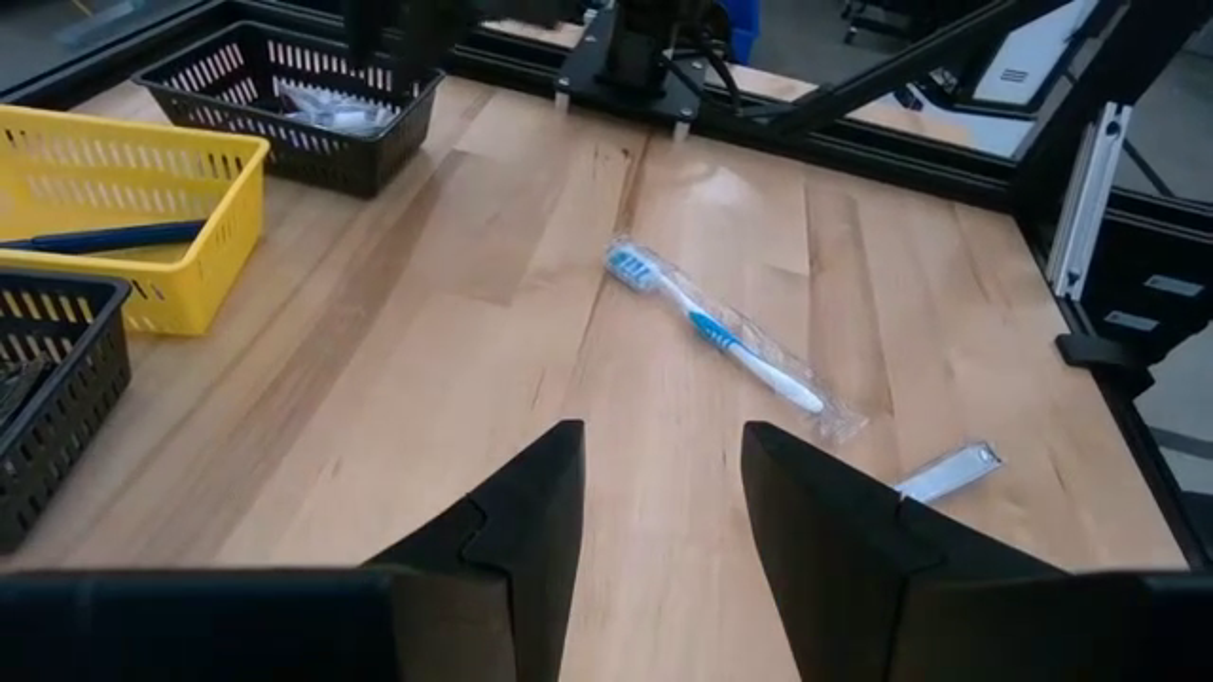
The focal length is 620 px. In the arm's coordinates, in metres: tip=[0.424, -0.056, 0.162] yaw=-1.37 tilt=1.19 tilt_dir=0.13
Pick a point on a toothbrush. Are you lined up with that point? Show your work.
Toothbrush: pixel (630, 264)
Spot straight below the gripper: below the image
Gap right in the image ≈ 0.025 m
Gap up in the image ≈ 0.252 m
Image right, in the arm's axes = (cos(yaw), sin(yaw)) = (cos(-1.37), sin(-1.37)) = (0.199, -0.980)
Image up, in the arm's axes = (-sin(yaw), cos(yaw)) = (0.980, 0.199)
Move = gap right * image right + gap up * image up = 0.025 * (0.199, -0.980) + 0.252 * (0.980, 0.199) = (0.252, 0.026) m
Goal = tip + move = (0.424, -0.056) + (0.252, 0.026) = (0.676, -0.030) m
Length of the move = sqrt(0.252^2 + 0.026^2) = 0.253 m
Lined up (within 0.02 m)? 0.253 >= 0.02, so no
